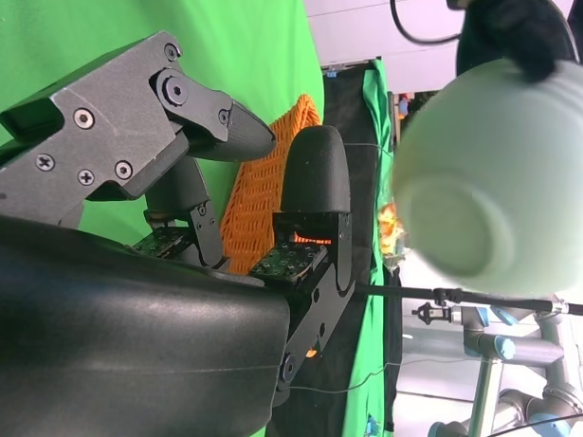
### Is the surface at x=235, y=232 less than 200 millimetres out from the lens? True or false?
false

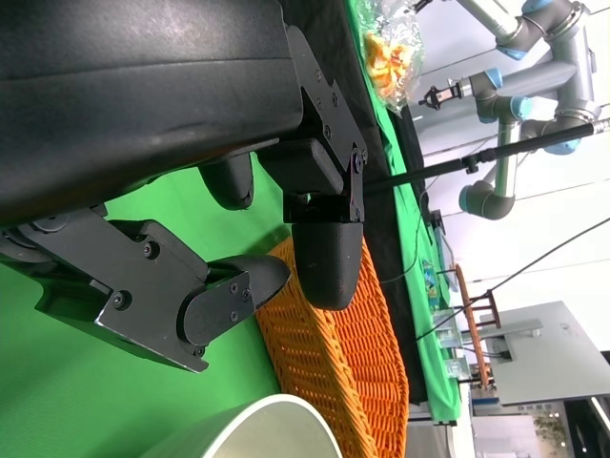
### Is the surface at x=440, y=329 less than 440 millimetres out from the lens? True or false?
false

